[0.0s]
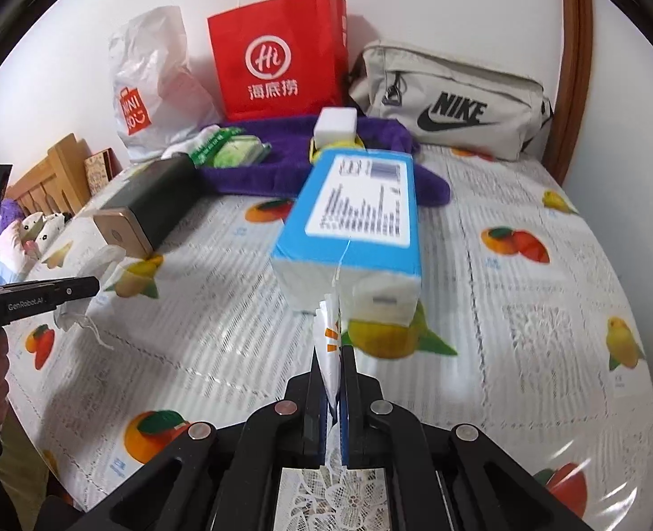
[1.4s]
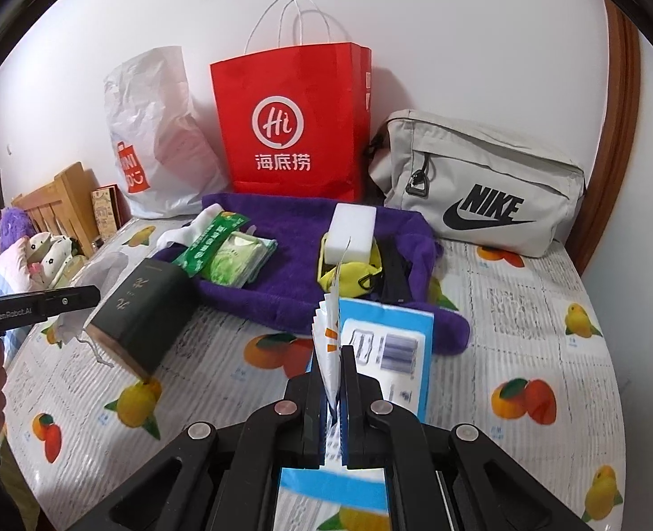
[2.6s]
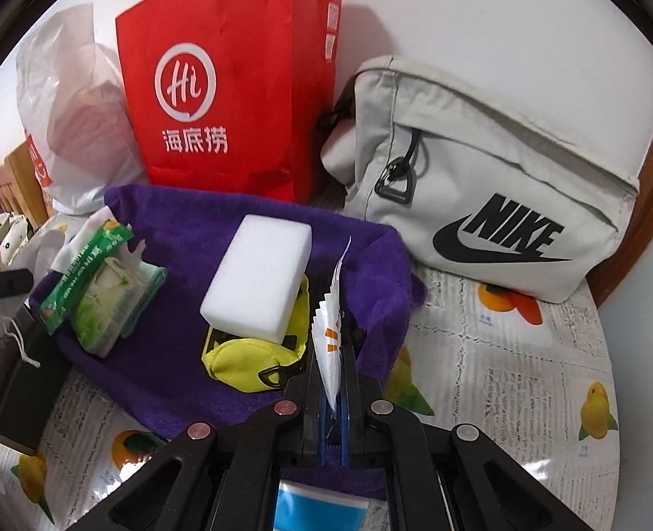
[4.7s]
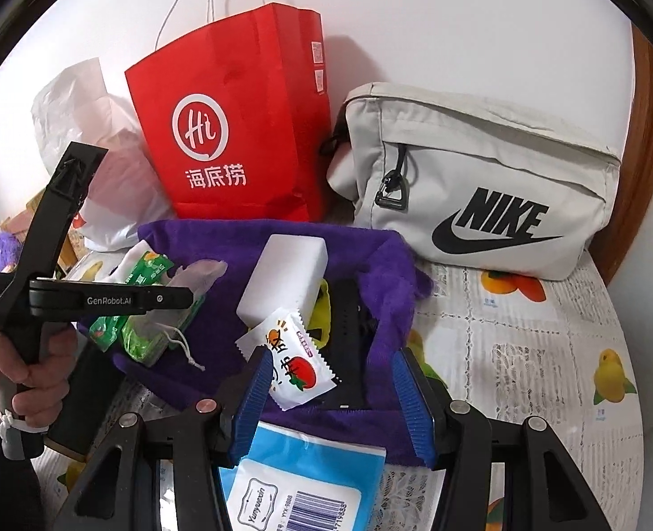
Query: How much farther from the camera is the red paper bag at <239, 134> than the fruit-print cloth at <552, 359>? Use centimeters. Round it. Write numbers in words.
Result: eight centimetres
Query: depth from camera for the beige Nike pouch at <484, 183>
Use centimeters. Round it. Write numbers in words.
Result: twenty-one centimetres
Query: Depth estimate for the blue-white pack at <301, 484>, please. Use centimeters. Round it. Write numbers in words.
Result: ten centimetres
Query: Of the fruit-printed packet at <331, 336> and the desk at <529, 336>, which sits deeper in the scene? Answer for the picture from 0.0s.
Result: the desk
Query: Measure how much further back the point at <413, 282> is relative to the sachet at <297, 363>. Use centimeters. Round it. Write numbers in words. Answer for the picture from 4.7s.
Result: six centimetres
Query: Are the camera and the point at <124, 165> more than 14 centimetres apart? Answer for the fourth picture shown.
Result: yep
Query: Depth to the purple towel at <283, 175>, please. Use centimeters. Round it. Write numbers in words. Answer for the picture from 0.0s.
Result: twenty-nine centimetres
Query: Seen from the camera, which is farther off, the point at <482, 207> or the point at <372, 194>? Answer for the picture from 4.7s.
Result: the point at <372, 194>
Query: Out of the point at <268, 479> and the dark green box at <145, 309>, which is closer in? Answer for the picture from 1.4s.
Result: the point at <268, 479>
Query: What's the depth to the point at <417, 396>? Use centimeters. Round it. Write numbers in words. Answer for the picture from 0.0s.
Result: fourteen centimetres
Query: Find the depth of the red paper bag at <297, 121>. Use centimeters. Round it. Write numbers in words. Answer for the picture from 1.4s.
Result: thirty-six centimetres
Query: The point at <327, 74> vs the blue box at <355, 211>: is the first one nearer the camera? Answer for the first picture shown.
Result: nope
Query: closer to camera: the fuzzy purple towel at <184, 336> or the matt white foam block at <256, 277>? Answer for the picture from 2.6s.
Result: the matt white foam block
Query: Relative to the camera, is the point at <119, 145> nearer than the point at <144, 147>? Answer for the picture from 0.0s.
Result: nope
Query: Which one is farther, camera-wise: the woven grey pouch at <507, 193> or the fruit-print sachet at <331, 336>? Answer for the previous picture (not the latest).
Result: the woven grey pouch
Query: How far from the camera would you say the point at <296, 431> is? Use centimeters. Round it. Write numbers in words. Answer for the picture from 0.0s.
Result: seven centimetres
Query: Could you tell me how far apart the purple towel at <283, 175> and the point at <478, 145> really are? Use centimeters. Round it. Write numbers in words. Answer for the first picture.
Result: thirty-three centimetres
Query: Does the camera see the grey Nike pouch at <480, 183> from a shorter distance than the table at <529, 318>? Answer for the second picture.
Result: nope
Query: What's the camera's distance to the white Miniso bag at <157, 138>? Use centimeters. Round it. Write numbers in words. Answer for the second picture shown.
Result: thirty-five centimetres
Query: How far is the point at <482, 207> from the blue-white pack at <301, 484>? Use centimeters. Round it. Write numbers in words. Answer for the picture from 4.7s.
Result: twenty-five centimetres
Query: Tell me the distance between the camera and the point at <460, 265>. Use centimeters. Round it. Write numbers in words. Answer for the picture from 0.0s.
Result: twenty-two centimetres
